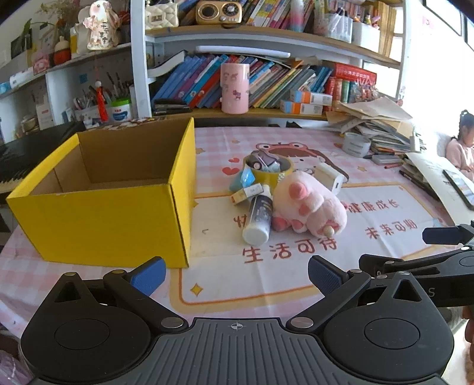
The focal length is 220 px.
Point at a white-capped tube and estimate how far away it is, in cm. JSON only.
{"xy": [259, 219], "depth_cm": 27.4}
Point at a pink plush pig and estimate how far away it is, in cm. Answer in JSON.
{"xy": [308, 201], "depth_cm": 26.0}
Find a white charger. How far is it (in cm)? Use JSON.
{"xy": [331, 179], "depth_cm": 35.6}
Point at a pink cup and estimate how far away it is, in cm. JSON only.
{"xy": [233, 88], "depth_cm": 59.3}
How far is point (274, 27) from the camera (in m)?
0.544
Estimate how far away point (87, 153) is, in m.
0.340
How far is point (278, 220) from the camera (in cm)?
29.4
